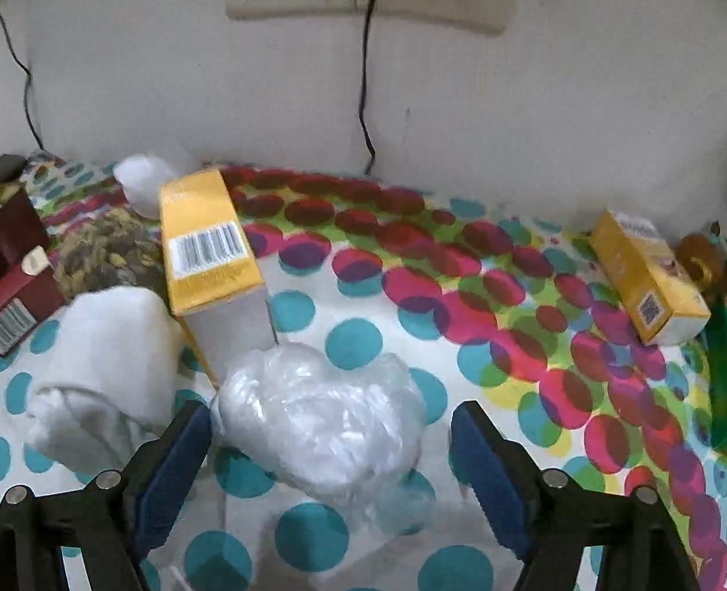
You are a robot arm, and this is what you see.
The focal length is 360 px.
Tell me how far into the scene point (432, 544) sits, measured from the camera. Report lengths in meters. About 0.096 meters from the camera.
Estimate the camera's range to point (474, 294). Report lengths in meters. Somewhere near 0.173 meters.
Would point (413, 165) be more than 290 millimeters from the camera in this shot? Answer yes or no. no
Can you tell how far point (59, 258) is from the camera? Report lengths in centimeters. Estimated at 11.0 centimeters.
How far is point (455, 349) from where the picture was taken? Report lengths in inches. Around 5.9 inches.
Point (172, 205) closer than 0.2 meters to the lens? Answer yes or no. yes
